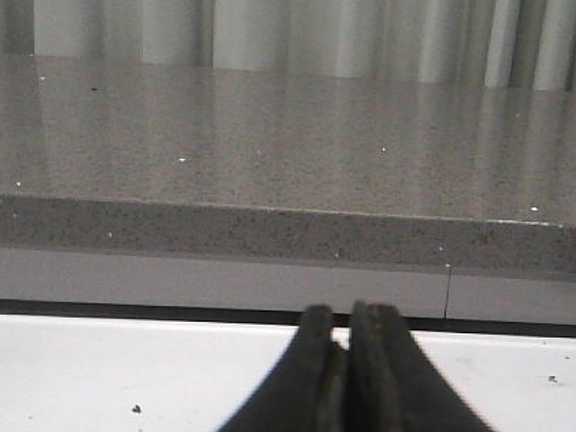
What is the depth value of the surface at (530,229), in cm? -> It's 50.7 cm away.
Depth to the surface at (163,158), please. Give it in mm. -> The depth is 630 mm.
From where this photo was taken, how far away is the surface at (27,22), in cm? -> 113.6 cm.
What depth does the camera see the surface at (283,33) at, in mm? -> It's about 1120 mm away.
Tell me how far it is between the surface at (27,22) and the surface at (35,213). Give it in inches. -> Just about 28.0 in.
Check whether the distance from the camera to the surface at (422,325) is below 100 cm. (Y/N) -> Y
